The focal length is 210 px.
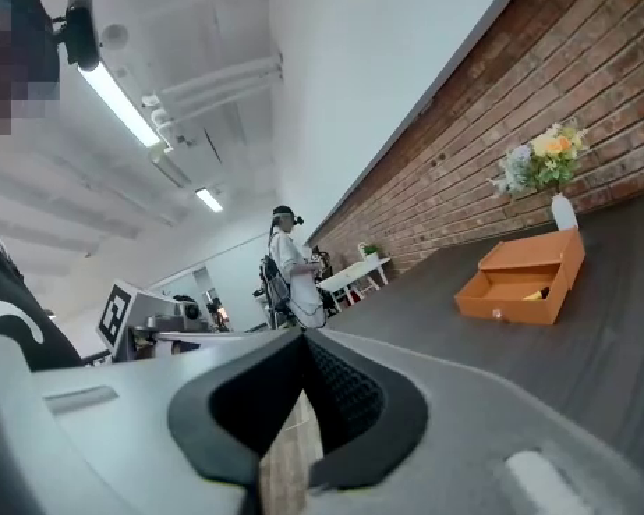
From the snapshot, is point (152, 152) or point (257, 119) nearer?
point (152, 152)

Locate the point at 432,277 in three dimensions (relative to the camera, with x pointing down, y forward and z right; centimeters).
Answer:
(9.3, 85.8, 46.9)

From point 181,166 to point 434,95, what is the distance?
2.747m

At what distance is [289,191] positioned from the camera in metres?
3.693

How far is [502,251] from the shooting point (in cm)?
51.0

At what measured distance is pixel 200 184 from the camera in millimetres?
2825

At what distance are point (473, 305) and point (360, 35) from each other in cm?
117.6

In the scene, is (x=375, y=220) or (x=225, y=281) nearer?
(x=375, y=220)

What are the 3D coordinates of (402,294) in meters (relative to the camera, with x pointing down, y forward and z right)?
(0.161, 0.884, 0.340)

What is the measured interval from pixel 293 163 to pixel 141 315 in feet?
9.379

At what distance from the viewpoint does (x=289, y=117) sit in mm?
1953

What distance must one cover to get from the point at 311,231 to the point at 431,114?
2.817 metres

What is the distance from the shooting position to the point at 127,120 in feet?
3.901

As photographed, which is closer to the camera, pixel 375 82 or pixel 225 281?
pixel 375 82

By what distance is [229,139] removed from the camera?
2559 millimetres

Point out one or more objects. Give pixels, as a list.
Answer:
- box (524, 276)

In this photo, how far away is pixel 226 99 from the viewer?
149.7 centimetres

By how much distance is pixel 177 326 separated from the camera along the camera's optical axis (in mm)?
174
